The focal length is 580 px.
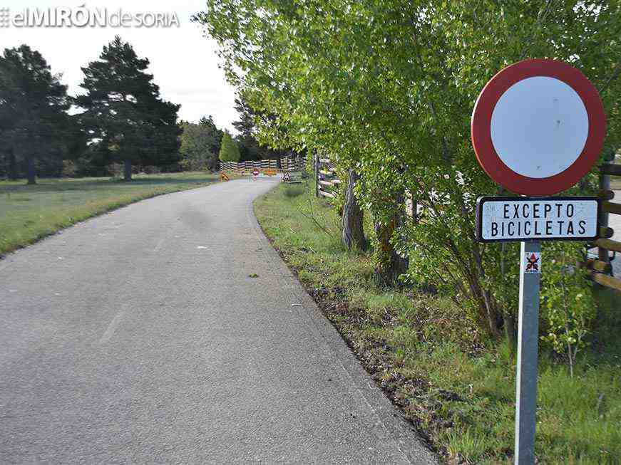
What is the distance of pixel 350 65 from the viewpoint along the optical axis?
5.12m

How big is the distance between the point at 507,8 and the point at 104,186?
148ft

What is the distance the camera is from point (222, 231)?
1589 centimetres

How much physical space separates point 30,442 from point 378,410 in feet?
8.16

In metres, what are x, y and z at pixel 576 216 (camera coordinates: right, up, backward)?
(1.35, 0.08, -2.91)

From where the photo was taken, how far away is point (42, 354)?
19.1 feet

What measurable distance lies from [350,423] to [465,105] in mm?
2831

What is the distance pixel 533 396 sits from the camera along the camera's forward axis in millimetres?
3032

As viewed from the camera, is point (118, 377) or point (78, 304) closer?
point (118, 377)

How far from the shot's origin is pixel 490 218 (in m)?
2.86

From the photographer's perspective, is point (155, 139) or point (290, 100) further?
point (155, 139)

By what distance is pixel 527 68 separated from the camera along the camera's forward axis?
2811mm

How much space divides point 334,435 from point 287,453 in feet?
1.36

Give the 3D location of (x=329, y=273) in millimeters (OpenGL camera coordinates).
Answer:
(316, -702, -9785)

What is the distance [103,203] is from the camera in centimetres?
2366

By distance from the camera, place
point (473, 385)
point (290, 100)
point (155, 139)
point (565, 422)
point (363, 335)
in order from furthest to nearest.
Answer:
point (155, 139) > point (290, 100) > point (363, 335) > point (473, 385) > point (565, 422)

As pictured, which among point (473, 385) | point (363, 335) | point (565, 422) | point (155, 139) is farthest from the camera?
point (155, 139)

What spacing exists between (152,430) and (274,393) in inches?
42.3

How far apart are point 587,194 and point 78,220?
1594 cm

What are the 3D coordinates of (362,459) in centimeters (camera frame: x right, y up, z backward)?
(34, -146, -371)

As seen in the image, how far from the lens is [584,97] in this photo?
9.31 ft

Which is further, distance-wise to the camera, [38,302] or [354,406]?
[38,302]

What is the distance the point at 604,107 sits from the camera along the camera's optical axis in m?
4.80
